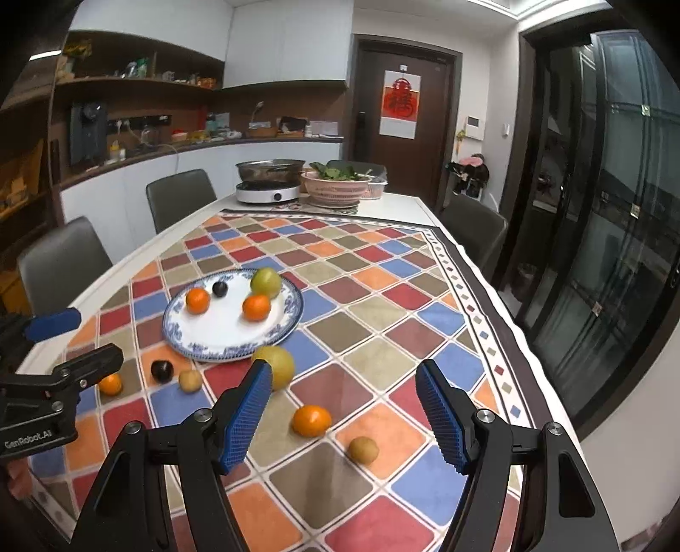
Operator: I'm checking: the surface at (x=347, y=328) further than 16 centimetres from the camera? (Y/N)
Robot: Y
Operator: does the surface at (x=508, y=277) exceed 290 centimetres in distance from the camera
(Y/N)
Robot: N
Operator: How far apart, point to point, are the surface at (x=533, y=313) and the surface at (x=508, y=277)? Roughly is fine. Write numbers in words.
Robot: Fifty-seven centimetres
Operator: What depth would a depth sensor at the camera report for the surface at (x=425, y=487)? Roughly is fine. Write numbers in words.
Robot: Eighteen centimetres
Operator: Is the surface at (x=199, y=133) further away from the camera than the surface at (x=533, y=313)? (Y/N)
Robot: Y
